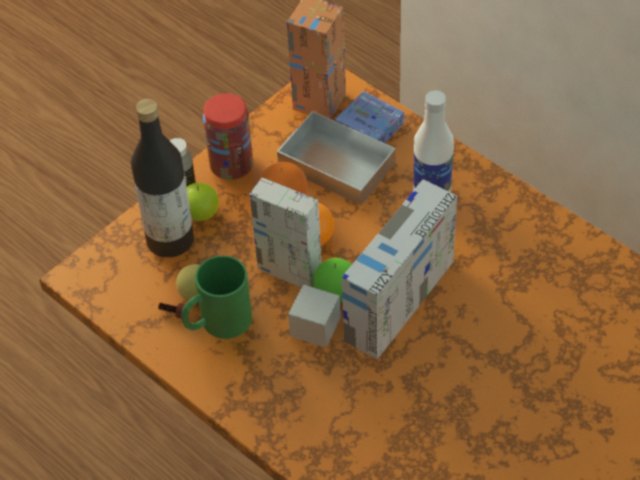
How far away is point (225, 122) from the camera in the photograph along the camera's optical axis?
235.1 cm

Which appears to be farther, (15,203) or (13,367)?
(15,203)

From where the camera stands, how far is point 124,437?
10.653ft

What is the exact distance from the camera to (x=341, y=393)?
2195 mm

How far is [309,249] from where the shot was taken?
223.6cm

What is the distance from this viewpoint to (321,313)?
221.4cm

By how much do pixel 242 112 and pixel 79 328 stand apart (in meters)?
1.216

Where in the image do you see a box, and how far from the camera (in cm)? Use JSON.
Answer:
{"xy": [317, 57], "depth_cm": 242.5}

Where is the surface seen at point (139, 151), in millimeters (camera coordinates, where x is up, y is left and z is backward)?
(129, 263, -2206)

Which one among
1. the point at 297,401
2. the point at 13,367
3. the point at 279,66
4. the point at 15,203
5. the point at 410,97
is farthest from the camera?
the point at 279,66

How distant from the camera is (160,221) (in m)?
2.292

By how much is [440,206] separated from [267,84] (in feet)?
5.759

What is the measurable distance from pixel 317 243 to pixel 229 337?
192mm

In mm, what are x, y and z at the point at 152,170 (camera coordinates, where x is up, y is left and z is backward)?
(101, 245, -2210)

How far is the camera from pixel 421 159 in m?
2.312

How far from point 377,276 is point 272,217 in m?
0.194

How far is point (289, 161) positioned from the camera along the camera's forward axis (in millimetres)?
2444

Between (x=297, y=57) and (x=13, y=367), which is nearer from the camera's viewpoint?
(x=297, y=57)

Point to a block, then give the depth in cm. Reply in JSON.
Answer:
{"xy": [314, 316], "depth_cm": 221.1}
